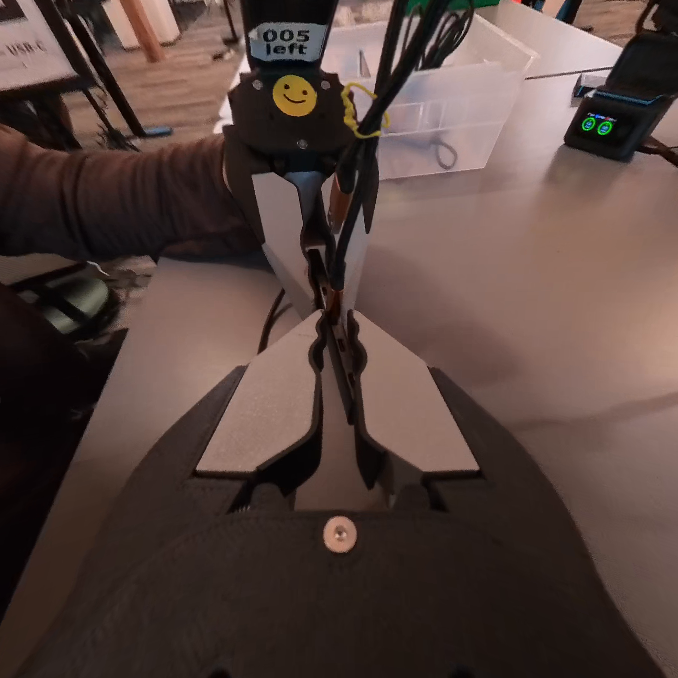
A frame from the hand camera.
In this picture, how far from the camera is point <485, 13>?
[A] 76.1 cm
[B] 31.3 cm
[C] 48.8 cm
[A]
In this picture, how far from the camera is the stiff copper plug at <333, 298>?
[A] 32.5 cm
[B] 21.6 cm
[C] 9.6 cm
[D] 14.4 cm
[D]
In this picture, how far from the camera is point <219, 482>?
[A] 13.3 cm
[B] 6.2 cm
[B]
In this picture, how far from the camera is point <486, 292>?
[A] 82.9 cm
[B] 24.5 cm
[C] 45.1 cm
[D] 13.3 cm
[B]
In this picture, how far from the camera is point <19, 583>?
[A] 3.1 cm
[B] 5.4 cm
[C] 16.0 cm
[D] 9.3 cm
[C]
